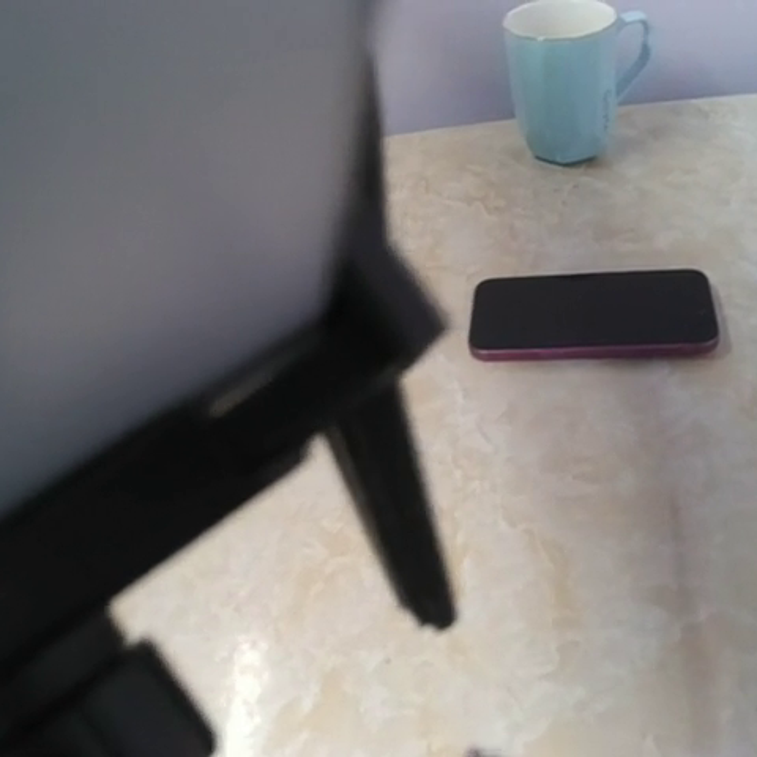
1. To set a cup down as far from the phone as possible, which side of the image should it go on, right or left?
left
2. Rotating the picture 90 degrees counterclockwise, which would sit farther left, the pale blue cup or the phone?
the pale blue cup
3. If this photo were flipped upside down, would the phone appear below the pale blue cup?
no
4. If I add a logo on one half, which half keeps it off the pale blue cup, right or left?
left
